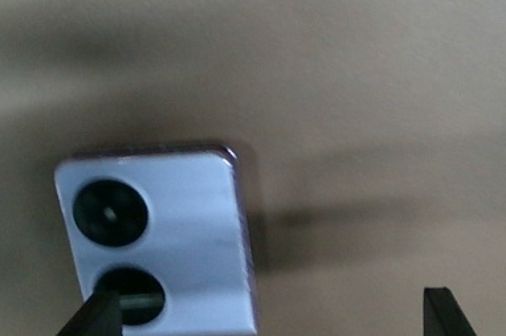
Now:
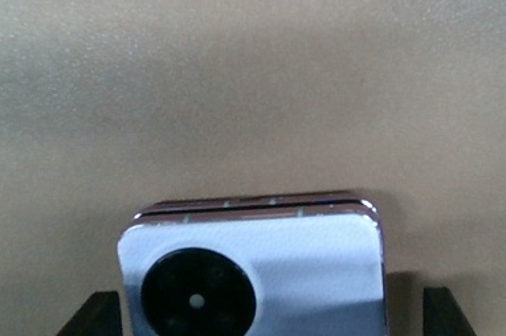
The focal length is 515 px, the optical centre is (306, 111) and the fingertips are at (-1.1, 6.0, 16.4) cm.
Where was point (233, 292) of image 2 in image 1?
[133, 208]
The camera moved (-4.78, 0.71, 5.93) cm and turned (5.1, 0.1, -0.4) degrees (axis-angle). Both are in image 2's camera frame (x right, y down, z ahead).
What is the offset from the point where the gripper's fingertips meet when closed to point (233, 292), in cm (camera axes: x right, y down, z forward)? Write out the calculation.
In image 1: (133, 208)
Lens distortion: small
Corrected for the turn = (133, 208) rotated by (-5.1, -0.1, 0.4) degrees = (127, 255)
Parallax in x = 127 - 233 = -106 px
Pixels from centre = 127 - 306 = -179 px
Depth = (focal length · move right - pixels from centre · move ahead) / parallax = (515 · (-4.78) - (-179) · 5.93) / (-106) = (-2461.7 - (-1061.47)) / (-106) = -1400.23 / (-106) = 13.2 cm
Right of the camera = (x - centre x) · depth / focal length = (233 - 306) · 13.2 / 515 = -1.9 cm
Down from the camera = (y - centre y) · depth / focal length = (292 - 111) · 13.2 / 515 = 4.6 cm
Offset = (right, down, depth) - fingertips = (-1.9, 4.6, 13.2) - (-1.1, 6.0, 16.4) = (-0.8, -1.4, -3.2) cm
Between the fingers? maybe
